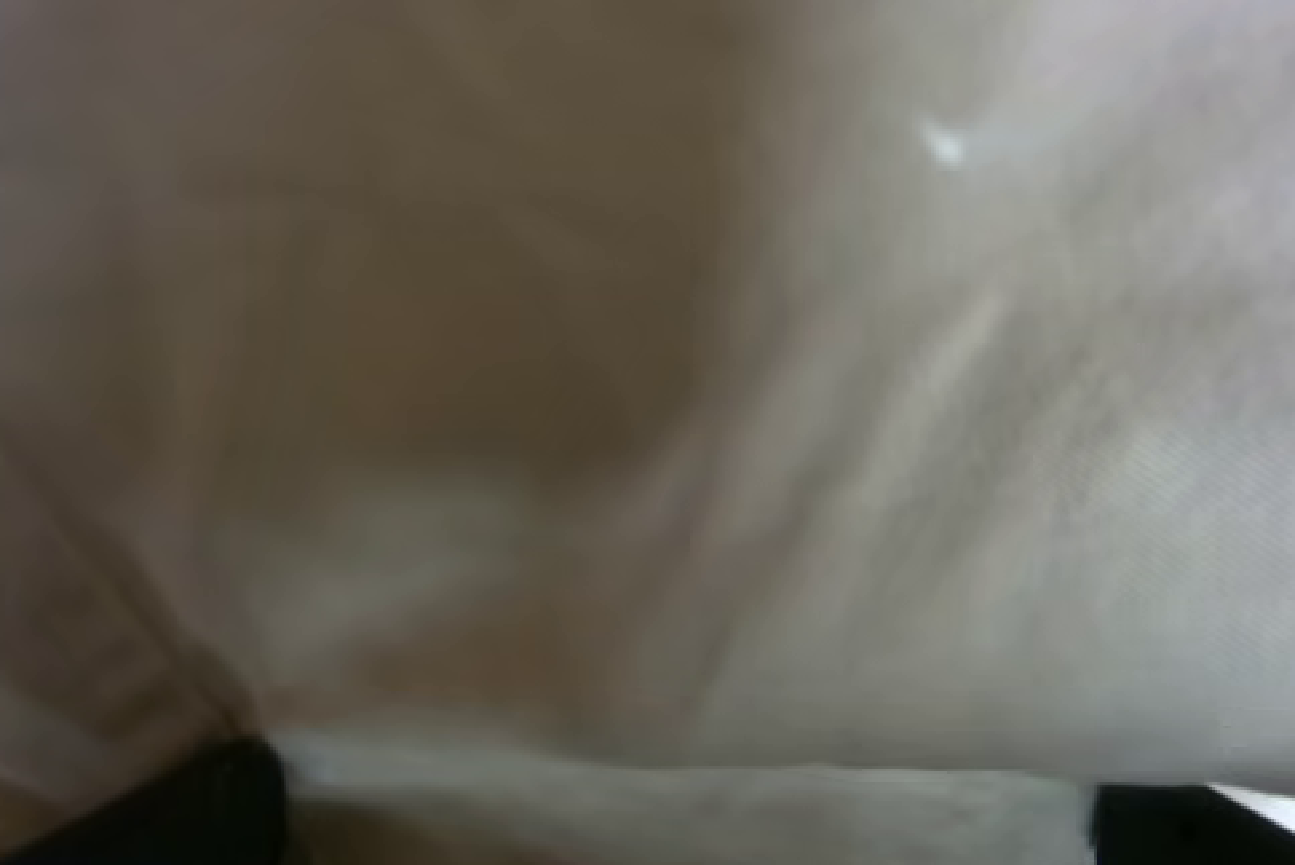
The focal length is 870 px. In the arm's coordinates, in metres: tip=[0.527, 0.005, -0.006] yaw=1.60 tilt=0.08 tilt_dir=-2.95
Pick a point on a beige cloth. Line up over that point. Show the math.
Beige cloth: at (718, 384)
Going straight down, the gripper lands at: (684, 788)
Gap right in the image ≈ 0.002 m
Gap up in the image ≈ 0.046 m
Image right, in the arm's axes = (cos(yaw), sin(yaw)) = (cos(1.60), sin(1.60)) = (-0.029, 1.000)
Image up, in the arm's axes = (-sin(yaw), cos(yaw)) = (-1.000, -0.029)
Move = gap right × image right + gap up × image up = 0.002 × (-0.029, 1.000) + 0.046 × (-1.000, -0.029) = (-0.046, 0.001) m
Goal = tip + move = (0.527, 0.005) + (-0.046, 0.001) = (0.481, 0.006) m
Length of the move = √((-0.046)² + 0.001²) = 0.046 m
Lined up before moving (within 0.02 m)? 0.046 ≥ 0.02, so no
